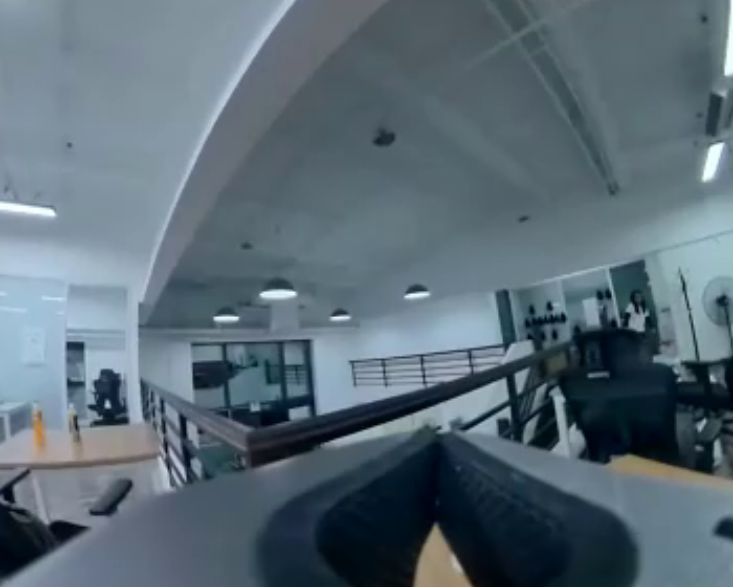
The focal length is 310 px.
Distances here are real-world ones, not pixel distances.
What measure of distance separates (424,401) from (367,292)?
5.64 m

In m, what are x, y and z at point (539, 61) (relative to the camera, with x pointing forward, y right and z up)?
(2.099, 1.438, 2.077)

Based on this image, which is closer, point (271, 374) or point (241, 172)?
point (241, 172)

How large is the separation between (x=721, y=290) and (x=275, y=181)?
22.623 feet

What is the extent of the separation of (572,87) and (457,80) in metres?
1.16

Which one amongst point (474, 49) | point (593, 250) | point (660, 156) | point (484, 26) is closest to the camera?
point (484, 26)

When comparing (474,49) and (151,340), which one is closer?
(474,49)

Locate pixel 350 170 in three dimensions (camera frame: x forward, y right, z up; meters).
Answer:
(3.966, -0.240, 1.577)

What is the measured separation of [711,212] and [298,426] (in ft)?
21.50

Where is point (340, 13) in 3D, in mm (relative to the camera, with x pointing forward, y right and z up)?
(757, -120, 820)

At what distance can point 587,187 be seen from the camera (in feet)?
15.02

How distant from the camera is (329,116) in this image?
9.834ft

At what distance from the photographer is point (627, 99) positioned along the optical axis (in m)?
2.43

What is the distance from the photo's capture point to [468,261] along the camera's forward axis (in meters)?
5.92

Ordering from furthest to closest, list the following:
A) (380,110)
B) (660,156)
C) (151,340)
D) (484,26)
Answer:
1. (151,340)
2. (660,156)
3. (380,110)
4. (484,26)

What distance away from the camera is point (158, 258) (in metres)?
2.73

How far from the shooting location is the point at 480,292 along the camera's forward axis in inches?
224.12

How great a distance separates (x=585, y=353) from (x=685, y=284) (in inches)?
202.47

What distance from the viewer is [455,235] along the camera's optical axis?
6117 millimetres

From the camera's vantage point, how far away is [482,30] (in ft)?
6.49

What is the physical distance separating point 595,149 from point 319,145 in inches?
144.61

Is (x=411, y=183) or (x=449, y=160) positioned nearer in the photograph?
(x=449, y=160)

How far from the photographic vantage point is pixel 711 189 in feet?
10.60
